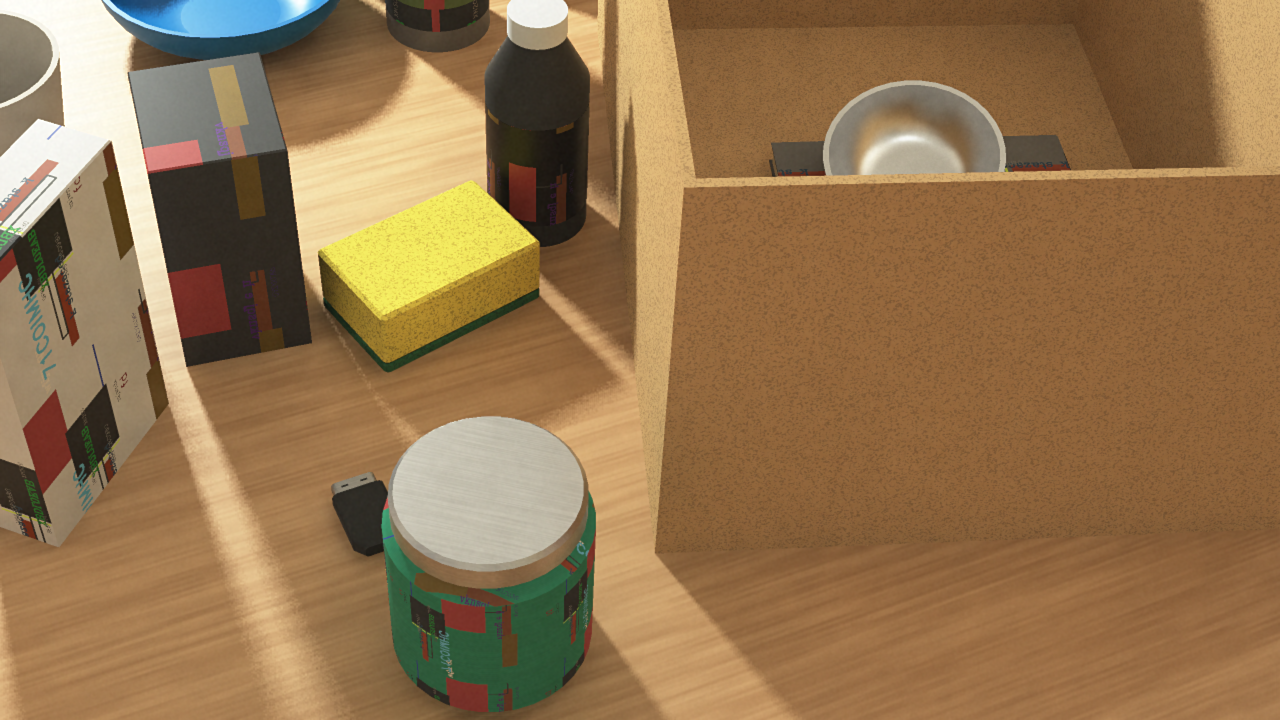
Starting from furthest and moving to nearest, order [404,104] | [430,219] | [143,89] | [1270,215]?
[404,104] > [430,219] > [143,89] > [1270,215]

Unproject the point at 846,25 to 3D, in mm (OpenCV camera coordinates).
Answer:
(126, -205, 1104)

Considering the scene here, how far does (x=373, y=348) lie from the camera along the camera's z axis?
0.89 metres

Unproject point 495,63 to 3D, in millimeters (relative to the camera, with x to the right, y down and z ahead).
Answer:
(-72, -148, 901)

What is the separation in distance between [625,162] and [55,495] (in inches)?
12.70

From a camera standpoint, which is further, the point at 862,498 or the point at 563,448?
the point at 862,498

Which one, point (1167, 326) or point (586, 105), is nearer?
point (1167, 326)

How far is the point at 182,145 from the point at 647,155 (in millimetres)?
210

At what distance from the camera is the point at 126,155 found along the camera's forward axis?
1.00 meters

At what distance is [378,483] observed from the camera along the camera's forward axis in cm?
83.2

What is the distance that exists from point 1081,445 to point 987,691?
0.377ft

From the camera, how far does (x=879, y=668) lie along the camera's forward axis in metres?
0.79

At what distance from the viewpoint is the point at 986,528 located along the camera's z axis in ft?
2.72

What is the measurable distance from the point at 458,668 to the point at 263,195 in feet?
0.80

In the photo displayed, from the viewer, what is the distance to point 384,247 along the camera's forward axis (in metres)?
0.90

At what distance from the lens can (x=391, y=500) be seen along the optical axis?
2.329ft

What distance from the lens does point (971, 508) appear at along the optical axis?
81.8 centimetres
